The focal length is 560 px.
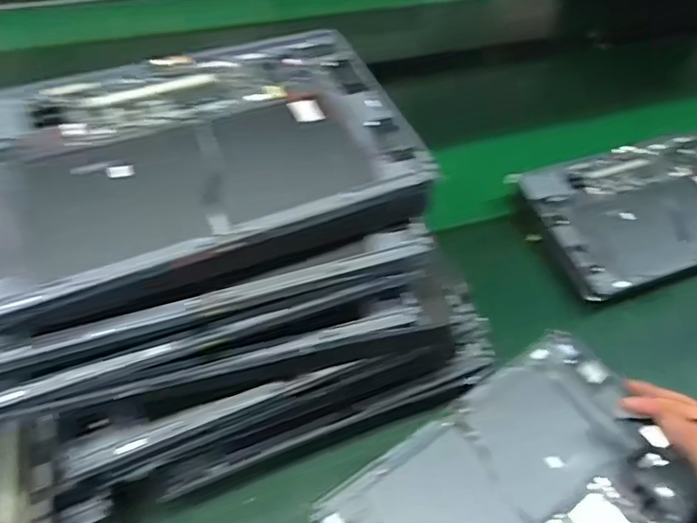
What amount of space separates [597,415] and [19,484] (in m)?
0.40

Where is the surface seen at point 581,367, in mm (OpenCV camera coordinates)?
(196, 89, 446)

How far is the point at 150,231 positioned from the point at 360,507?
0.23 m

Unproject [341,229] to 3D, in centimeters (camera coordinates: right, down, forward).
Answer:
(-0.3, -1.8, 33.3)

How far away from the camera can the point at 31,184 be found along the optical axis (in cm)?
33.4

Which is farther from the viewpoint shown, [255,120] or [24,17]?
[24,17]

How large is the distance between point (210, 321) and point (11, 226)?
10.9 cm

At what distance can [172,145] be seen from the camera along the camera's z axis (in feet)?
1.14

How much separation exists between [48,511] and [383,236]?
26.4 cm

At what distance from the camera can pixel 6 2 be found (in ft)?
3.11

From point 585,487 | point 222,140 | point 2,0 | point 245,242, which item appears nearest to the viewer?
point 245,242

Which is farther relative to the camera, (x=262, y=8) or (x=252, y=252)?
(x=262, y=8)

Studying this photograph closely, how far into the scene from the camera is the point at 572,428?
16.37 inches

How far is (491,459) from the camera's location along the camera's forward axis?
0.41 meters

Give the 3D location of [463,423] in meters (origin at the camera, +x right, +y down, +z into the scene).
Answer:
(0.090, 0.126, 0.426)

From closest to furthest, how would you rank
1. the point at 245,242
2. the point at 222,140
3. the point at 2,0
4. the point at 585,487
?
the point at 245,242
the point at 222,140
the point at 585,487
the point at 2,0

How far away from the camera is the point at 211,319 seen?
324mm

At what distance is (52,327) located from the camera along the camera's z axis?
0.31m

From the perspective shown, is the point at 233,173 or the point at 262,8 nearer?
the point at 233,173

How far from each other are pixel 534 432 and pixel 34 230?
13.80 inches

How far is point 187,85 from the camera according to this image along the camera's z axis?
38.6cm

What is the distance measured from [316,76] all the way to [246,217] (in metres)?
0.13

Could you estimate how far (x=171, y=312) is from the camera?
322mm
